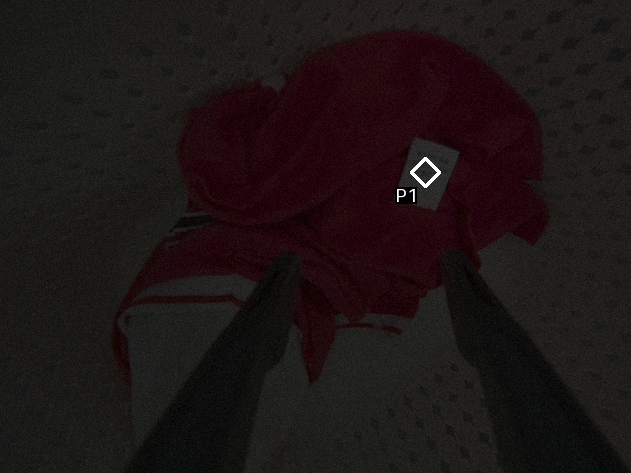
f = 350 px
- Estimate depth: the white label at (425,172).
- Estimated at 175 millimetres.
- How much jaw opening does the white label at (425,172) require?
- That'd be about 24 millimetres.
